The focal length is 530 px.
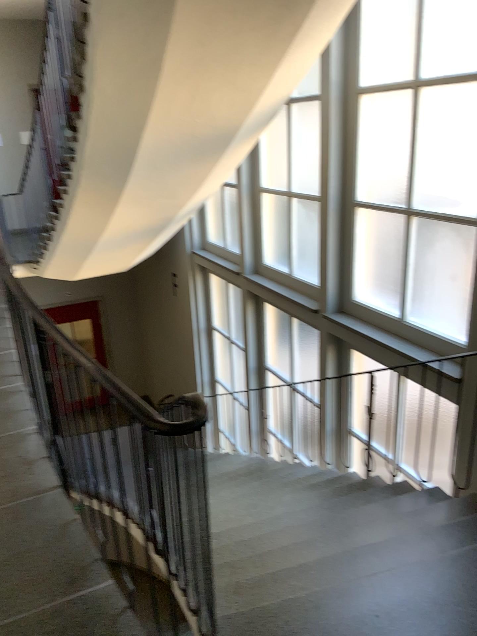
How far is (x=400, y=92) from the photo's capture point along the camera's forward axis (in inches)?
147

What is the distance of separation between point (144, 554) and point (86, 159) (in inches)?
138

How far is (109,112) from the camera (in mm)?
3668

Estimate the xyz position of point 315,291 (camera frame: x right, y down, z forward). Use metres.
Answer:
(0.70, -0.18, 4.75)

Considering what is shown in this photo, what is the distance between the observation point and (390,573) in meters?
2.02

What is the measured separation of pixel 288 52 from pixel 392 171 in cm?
118

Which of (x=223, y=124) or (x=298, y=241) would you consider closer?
(x=223, y=124)

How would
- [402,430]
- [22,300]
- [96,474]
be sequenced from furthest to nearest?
[402,430] > [22,300] > [96,474]

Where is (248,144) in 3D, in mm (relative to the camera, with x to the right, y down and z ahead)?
(94, -1430, 4539)

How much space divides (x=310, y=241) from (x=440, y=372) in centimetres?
162

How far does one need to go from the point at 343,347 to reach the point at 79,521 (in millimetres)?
3090

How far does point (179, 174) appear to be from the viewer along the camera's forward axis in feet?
15.4

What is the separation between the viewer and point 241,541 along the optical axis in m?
2.83

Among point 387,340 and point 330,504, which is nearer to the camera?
point 330,504

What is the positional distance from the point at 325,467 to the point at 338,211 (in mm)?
2237

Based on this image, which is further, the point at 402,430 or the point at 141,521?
the point at 402,430

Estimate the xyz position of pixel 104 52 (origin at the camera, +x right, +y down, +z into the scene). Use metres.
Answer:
(-0.78, -1.51, 3.10)

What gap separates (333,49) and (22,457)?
3561mm

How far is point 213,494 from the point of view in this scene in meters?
4.09

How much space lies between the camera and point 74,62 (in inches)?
144

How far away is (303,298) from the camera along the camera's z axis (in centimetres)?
490

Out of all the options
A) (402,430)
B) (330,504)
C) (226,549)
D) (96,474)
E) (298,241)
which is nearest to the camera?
(96,474)

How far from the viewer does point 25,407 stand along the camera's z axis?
332cm
